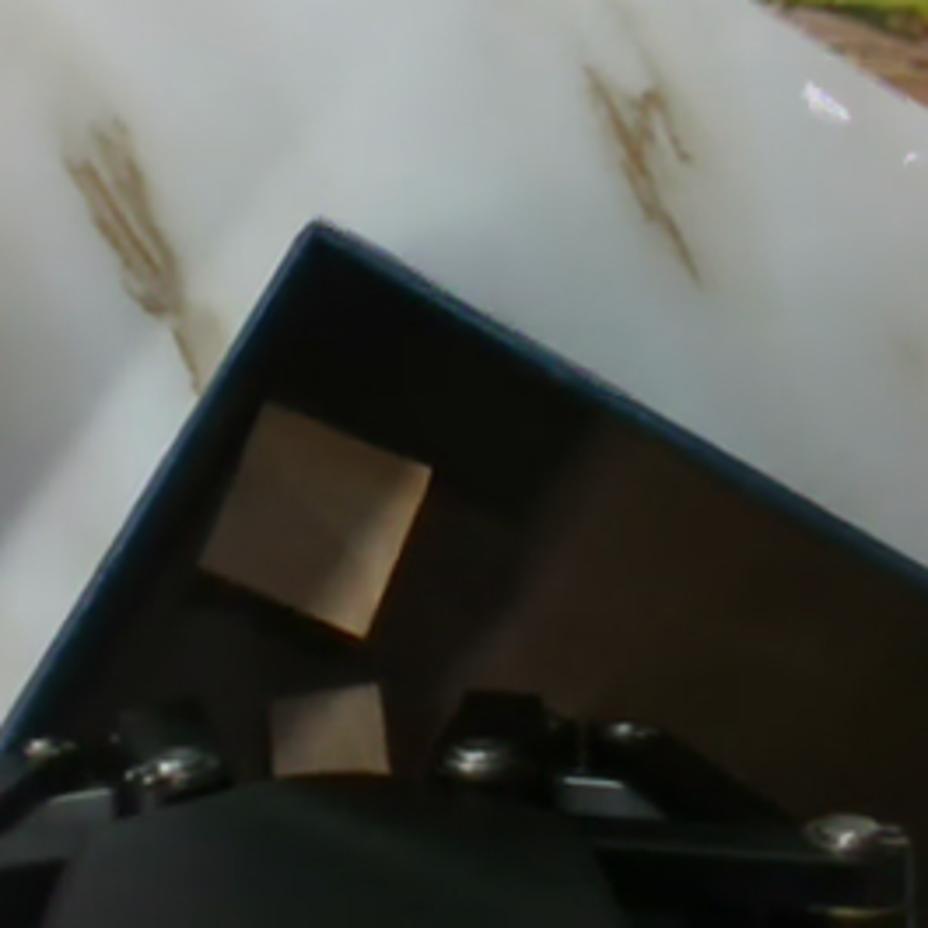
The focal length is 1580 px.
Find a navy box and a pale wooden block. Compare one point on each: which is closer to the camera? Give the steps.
Navy box: pixel (632, 583), depth ~ 28.7 cm
Pale wooden block: pixel (327, 495), depth ~ 26.1 cm
Depths: 26.1 < 28.7
Closer to the camera: pale wooden block
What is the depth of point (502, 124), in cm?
29.4
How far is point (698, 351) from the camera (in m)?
0.291
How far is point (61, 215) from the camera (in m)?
0.295
